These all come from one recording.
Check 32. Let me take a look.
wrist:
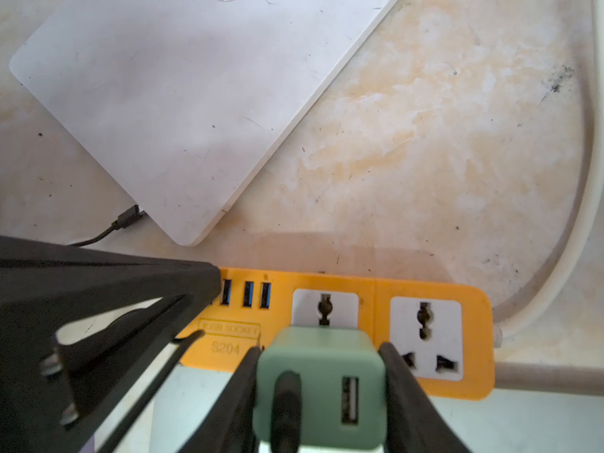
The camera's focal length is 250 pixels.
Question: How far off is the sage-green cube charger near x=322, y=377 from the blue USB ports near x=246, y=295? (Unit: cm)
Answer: It comes to 7.2 cm.

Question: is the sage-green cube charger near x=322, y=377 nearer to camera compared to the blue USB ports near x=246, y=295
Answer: Yes.

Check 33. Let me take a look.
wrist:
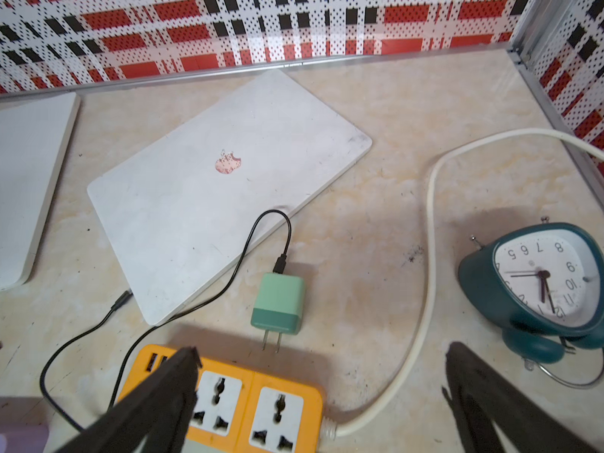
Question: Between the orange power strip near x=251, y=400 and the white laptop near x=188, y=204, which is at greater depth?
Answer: Looks like the white laptop.

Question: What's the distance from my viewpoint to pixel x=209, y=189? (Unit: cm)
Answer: About 31.0 cm from the camera.

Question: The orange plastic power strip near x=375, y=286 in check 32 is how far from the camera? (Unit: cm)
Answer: Close to 12.8 cm.

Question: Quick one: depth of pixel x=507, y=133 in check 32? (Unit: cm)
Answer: Depth: 15.6 cm.

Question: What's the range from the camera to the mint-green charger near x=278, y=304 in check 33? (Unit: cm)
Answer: Its depth is about 23.0 cm.

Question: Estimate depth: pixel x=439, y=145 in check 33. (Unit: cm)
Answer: Somewhere near 31.2 cm.

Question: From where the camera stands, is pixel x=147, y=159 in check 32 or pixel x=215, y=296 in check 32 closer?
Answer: Pixel x=215, y=296 in check 32 is closer to the camera.

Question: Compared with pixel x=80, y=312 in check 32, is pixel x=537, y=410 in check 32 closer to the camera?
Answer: No.

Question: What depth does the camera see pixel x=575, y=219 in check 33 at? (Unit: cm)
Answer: Close to 24.9 cm.

